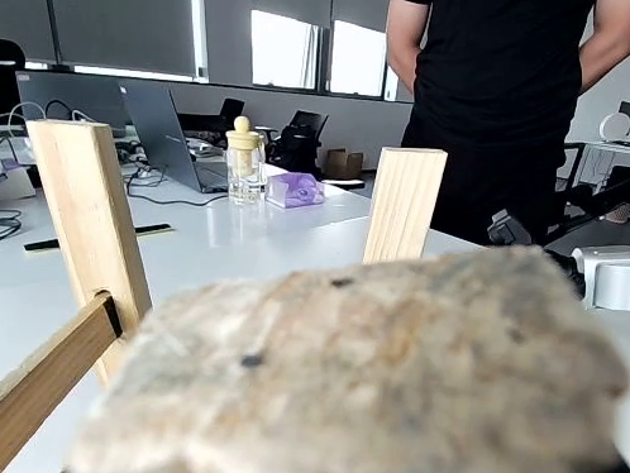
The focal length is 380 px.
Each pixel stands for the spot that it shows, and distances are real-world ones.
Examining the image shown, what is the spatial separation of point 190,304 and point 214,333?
0.013 metres

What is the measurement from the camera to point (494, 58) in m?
0.813

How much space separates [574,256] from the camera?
368 mm

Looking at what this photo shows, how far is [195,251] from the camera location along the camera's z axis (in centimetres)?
65.0

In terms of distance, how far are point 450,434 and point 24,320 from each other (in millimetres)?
520

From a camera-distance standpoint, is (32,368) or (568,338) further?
(32,368)

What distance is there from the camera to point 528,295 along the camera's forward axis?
0.225 ft

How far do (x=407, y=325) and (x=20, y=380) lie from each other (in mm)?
111

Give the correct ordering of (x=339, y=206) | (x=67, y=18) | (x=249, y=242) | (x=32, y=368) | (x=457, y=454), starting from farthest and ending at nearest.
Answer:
(x=67, y=18), (x=339, y=206), (x=249, y=242), (x=32, y=368), (x=457, y=454)

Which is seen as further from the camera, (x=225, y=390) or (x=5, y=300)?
(x=5, y=300)

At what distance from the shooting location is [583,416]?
48mm

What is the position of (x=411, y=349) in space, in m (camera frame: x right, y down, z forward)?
(0.016, 0.018, 0.059)

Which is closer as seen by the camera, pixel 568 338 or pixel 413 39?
pixel 568 338

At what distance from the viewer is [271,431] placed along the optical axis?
0.049 metres

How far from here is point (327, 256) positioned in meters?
0.670

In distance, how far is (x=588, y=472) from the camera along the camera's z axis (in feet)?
0.143

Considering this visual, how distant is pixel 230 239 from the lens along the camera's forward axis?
2.335 ft

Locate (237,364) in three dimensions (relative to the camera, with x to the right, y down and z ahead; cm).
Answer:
(-1.3, 2.1, 6.2)

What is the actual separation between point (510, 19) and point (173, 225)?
76.7 centimetres

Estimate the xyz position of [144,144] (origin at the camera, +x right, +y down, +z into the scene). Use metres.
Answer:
(-0.480, -0.254, 1.154)

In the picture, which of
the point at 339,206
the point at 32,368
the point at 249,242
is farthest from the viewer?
the point at 339,206

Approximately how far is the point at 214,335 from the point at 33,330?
1.492 feet
